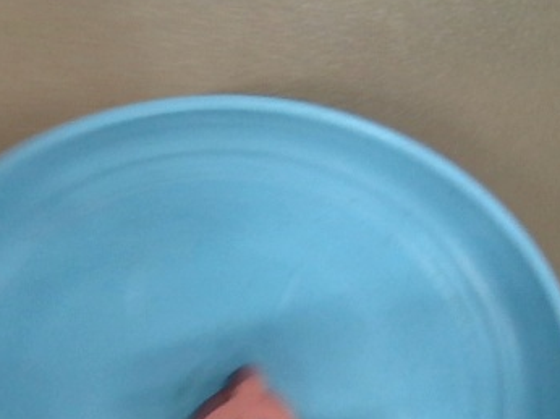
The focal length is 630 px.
**Does the gap between the lens and pixel (415, 254) exceed 30 cm?**
No.

**Which is nearer to the camera, would you say: pixel (52, 107) or pixel (21, 160)?**
Pixel (21, 160).

**Which one is more in the foreground, pixel (59, 31) or pixel (546, 219)?**
Pixel (59, 31).

**How far into the scene is pixel (379, 178), counting from the camera, in centimeters?**
16.3 cm.

**What's the distance from my viewpoint to pixel (115, 46), in centimeters?**
16.4 cm.

**Estimate, in the real 3D scene, the distance from pixel (52, 107) to pixel (115, 46). [centimeters]**
2.3 cm.

